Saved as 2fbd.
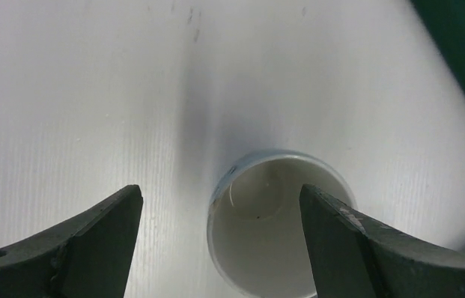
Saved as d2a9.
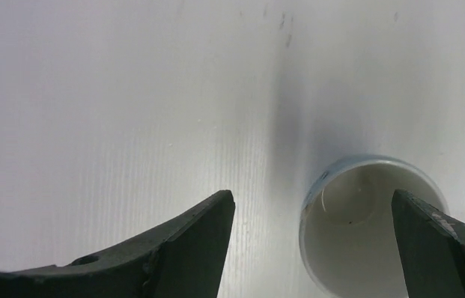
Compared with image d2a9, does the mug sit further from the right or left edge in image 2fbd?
right
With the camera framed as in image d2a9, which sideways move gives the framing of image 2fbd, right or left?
right
